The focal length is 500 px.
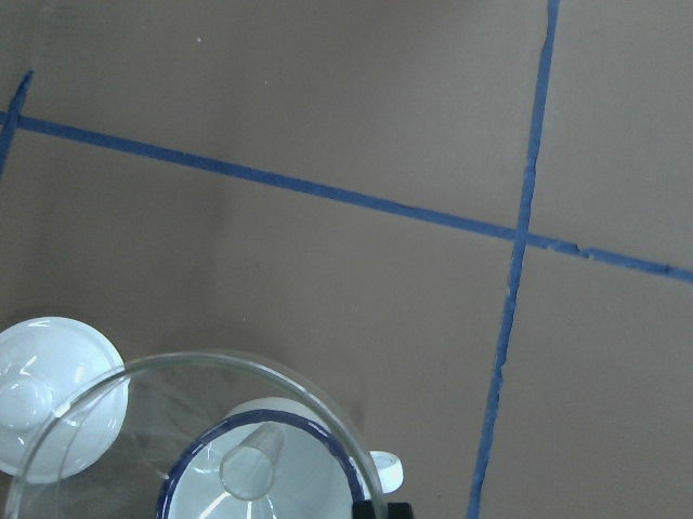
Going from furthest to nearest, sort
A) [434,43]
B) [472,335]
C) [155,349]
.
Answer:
[434,43] > [472,335] > [155,349]

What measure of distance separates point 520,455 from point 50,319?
378mm

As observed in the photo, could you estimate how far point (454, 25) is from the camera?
1.526ft

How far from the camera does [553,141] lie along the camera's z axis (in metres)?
0.453

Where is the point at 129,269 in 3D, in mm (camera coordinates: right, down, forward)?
(-169, 6, 392)

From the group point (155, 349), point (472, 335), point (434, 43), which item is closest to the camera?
point (155, 349)

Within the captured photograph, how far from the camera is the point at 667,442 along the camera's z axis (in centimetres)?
41.9

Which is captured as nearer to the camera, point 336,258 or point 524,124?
point 336,258

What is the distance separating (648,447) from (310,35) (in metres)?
0.454

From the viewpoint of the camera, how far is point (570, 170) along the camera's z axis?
45.0 cm

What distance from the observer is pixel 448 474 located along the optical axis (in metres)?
0.401

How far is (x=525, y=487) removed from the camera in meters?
0.407

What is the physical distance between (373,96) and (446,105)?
0.067 metres

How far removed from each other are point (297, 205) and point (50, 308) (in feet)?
0.668

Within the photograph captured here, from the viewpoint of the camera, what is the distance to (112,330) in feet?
1.258

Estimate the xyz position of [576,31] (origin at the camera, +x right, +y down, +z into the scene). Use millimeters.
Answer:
(217, -219, 476)

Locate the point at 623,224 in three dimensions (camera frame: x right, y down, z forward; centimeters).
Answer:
(24.5, -3.4, 44.7)

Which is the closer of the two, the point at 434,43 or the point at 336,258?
the point at 336,258

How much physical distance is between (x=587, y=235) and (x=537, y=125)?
0.353 ft

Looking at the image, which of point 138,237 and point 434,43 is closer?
point 138,237

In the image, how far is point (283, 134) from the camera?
1.393 ft

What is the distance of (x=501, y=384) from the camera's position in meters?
0.416

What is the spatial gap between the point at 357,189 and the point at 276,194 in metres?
0.068
